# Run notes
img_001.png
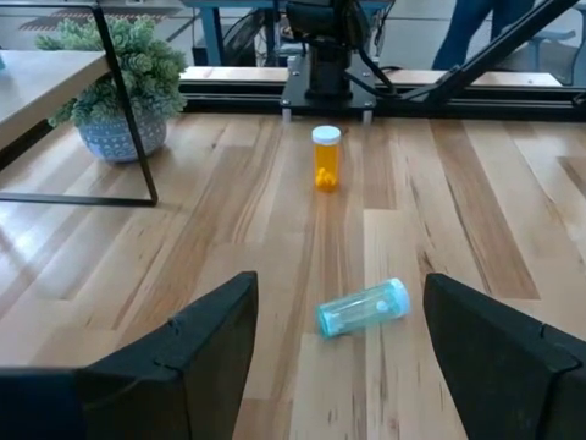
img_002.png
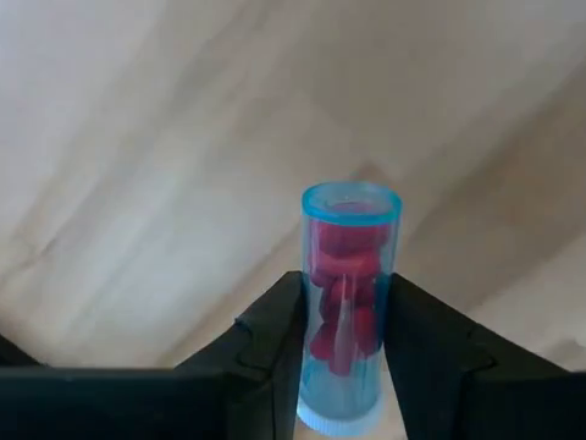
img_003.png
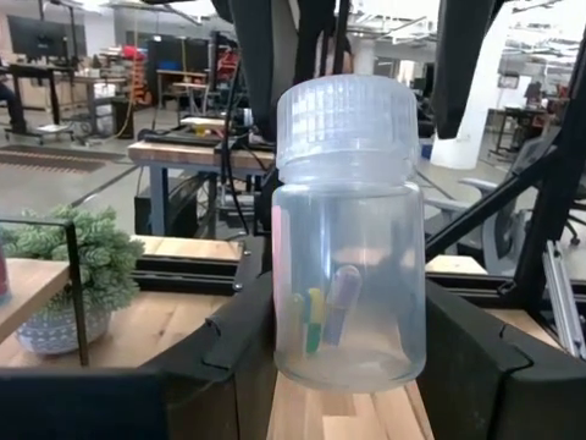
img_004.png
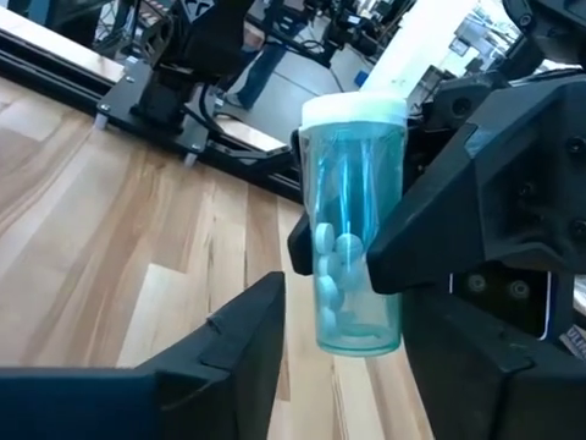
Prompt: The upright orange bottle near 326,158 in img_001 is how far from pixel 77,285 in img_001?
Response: Roughly 242 mm in a straight line.

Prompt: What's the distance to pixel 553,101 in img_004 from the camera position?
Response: About 108 mm from the camera.

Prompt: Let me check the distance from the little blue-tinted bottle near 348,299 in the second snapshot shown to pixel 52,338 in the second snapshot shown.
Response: The distance is about 151 mm.

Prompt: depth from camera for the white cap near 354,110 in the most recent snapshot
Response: It's 100 mm away.

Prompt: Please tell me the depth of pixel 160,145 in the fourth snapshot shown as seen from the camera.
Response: It's about 488 mm away.

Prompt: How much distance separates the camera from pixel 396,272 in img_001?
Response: Roughly 316 mm from the viewpoint.

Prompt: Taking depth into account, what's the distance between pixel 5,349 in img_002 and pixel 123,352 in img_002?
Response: It's about 52 mm.

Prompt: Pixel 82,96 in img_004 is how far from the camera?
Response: 469 mm, roughly.

